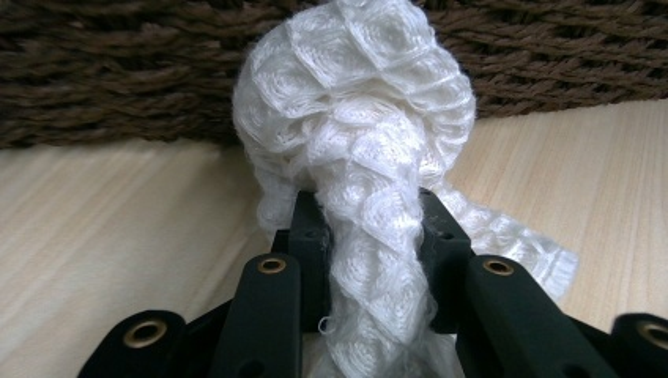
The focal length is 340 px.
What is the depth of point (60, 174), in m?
0.12
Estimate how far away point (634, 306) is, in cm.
13.4
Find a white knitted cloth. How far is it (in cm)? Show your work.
Position in the image: (355, 101)
Edges: (271, 32), (434, 305)
Apparent span = √((434 - 271)² + (305 - 32)²) = 318 px
Real span ≈ 6.9 cm
Depth = focal length × real span / apparent span = 340 × 6.9 / 318 = 7.4 cm
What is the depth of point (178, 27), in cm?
8.8
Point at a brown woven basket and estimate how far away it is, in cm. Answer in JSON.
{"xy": [118, 66], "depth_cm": 9.6}
